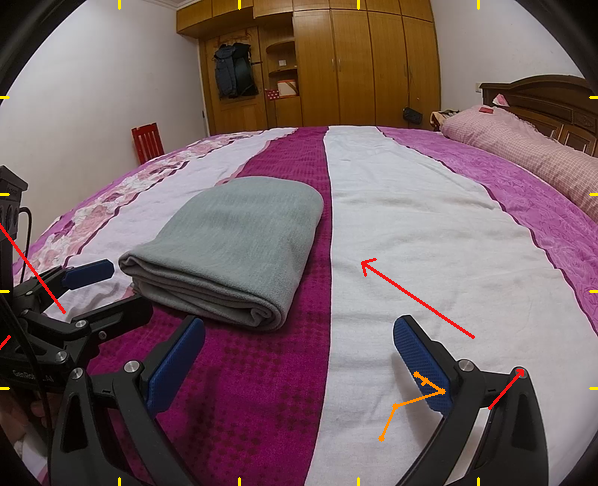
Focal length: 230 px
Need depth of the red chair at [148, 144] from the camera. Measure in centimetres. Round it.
170 centimeters.
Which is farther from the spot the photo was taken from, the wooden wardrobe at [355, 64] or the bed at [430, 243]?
The wooden wardrobe.
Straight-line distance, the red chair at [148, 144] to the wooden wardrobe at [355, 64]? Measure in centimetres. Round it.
229 centimeters.
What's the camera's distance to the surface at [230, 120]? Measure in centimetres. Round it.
287 centimeters.
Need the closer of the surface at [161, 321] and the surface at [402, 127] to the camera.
The surface at [161, 321].
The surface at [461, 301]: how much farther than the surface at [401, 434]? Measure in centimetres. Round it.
6 centimeters.
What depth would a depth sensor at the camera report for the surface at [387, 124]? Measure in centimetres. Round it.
219 centimeters.
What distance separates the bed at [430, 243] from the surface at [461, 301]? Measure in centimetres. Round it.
8 centimeters.
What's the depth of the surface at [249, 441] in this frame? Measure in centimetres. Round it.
8 centimeters.
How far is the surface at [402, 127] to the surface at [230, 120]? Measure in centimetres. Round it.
234 centimeters.
